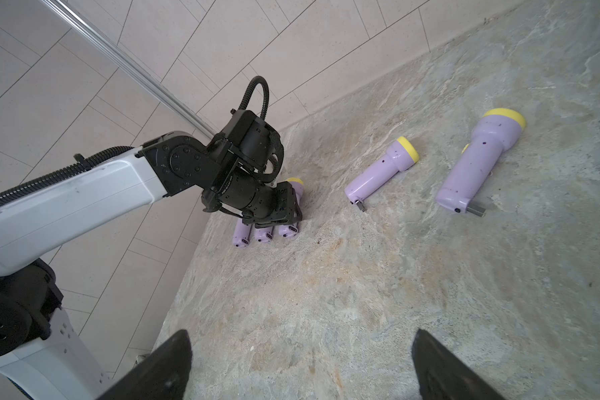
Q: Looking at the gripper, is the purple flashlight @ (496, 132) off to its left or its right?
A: Right.
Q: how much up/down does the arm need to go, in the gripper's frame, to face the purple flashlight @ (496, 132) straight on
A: Up: 47 mm.
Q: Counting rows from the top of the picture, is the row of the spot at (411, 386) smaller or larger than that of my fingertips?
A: Larger.
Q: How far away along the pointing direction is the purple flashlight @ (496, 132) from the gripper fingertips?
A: About 215 mm.
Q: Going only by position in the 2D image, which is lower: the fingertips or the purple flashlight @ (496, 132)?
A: The fingertips.
